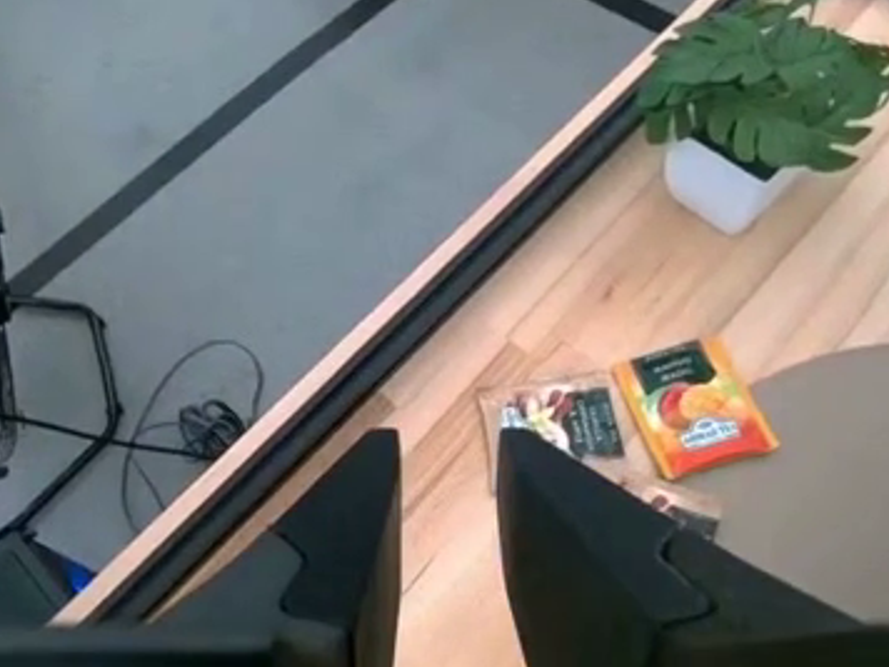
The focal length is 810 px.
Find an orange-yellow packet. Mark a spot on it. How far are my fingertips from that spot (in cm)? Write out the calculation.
Where the fingertips would meet: at (453, 471), depth ≈ 11.0 cm
Orange-yellow packet: at (697, 413), depth ≈ 45.4 cm
Forward = object depth − fingertip depth = 45.4 − 11.0 = 34.4 cm
Right of the fingertips ≈ 17.0 cm
Down from the fingertips ≈ 2.8 cm
Distance = √(forward² + right² + down²) = √(34.4² + 17.0² + 2.8²) = 38.5 cm
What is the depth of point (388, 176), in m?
1.663
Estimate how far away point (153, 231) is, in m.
1.662
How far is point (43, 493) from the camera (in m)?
1.386
